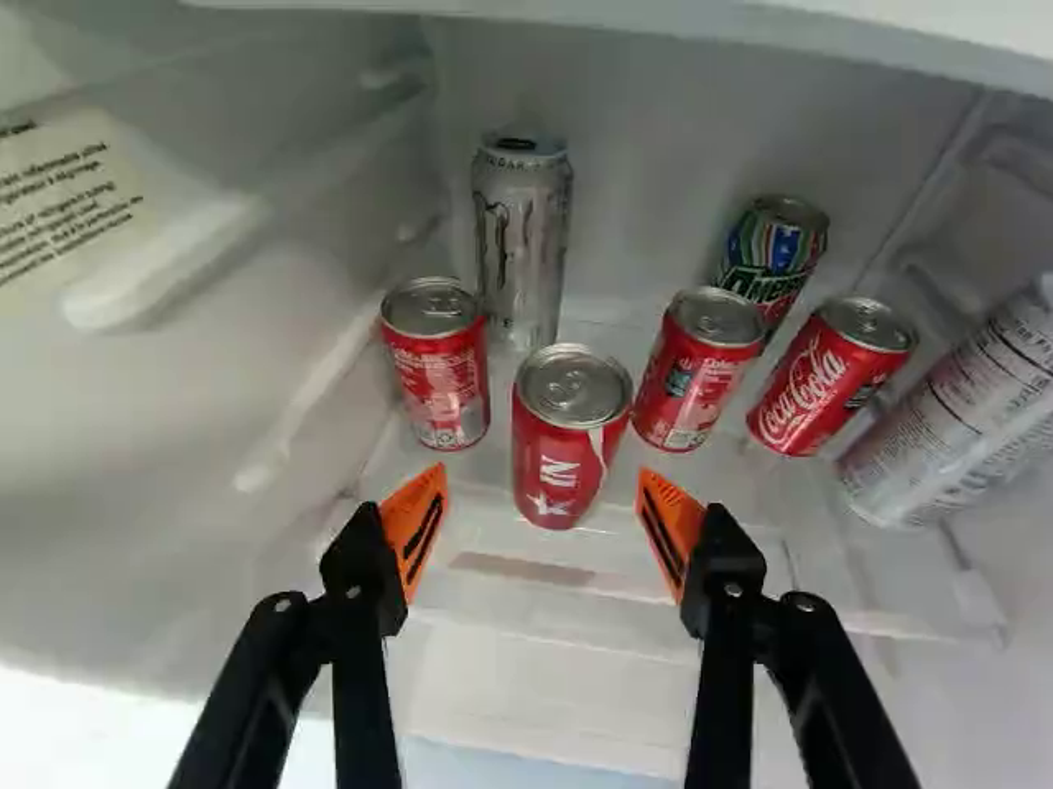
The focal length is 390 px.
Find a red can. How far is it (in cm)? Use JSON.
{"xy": [560, 467], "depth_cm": 18.8}
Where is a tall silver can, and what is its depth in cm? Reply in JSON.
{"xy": [522, 239], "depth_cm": 25.4}
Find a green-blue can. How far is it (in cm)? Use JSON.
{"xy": [770, 255], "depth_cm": 27.6}
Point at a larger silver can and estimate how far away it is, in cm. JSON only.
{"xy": [955, 413], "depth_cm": 19.2}
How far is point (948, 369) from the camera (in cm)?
19.6
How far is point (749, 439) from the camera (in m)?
0.304
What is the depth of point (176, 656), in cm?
14.5
